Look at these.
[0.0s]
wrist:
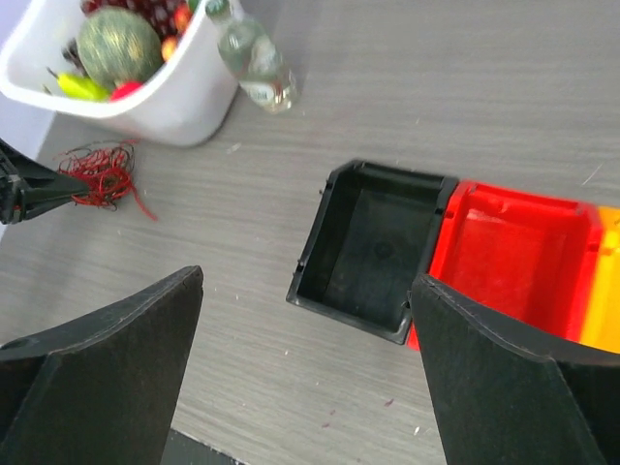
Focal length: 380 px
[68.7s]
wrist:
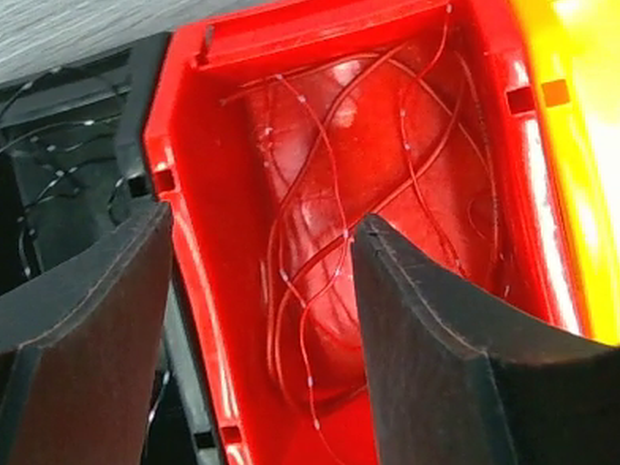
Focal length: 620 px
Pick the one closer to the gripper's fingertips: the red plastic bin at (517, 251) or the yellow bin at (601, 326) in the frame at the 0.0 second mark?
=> the yellow bin
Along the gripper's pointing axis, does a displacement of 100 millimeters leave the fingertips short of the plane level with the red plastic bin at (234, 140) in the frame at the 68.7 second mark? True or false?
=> false
